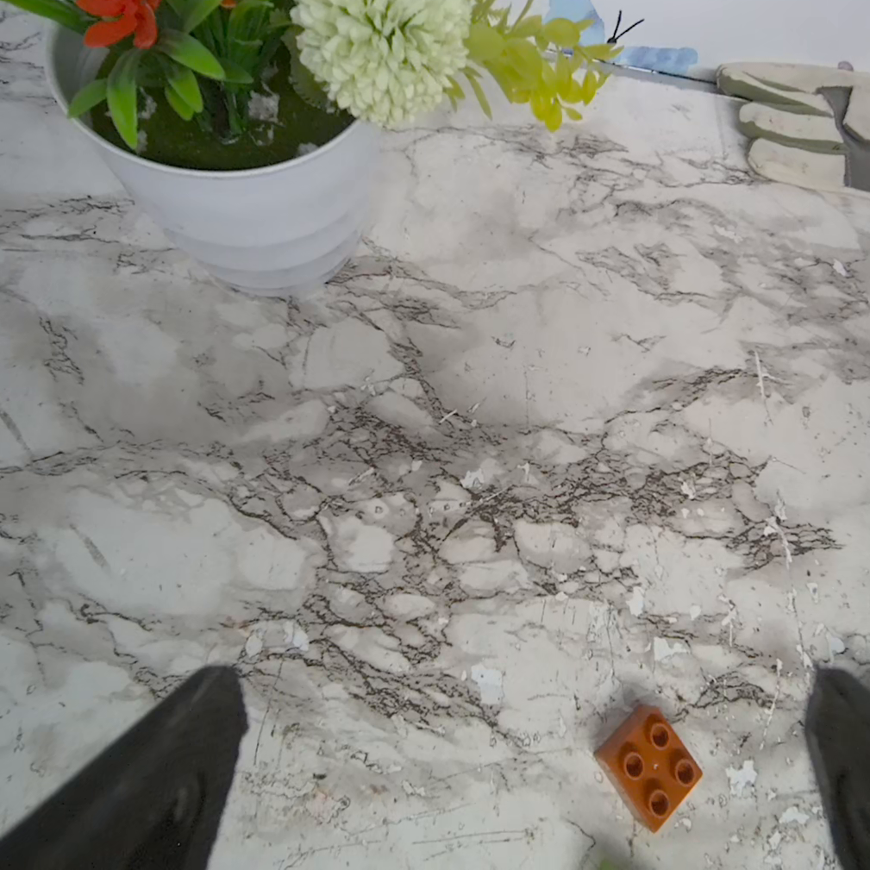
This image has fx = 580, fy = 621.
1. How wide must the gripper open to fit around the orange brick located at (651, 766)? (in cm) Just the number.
3.3
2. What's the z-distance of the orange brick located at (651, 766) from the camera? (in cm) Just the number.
24.5
